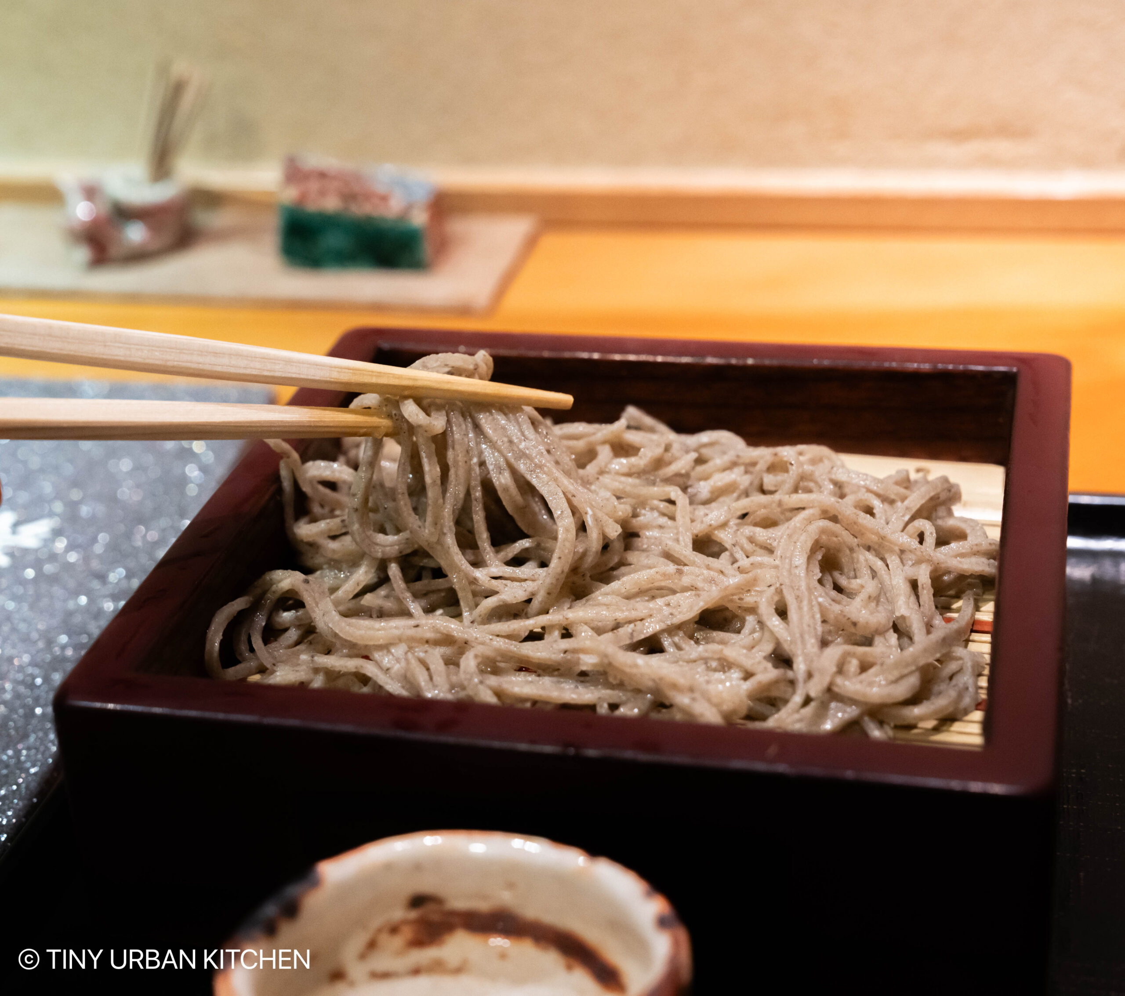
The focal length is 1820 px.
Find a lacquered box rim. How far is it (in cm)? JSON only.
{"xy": [654, 737], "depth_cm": 31.8}
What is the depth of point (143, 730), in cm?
33.2
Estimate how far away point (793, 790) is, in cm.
31.2
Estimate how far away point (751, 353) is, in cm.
44.0
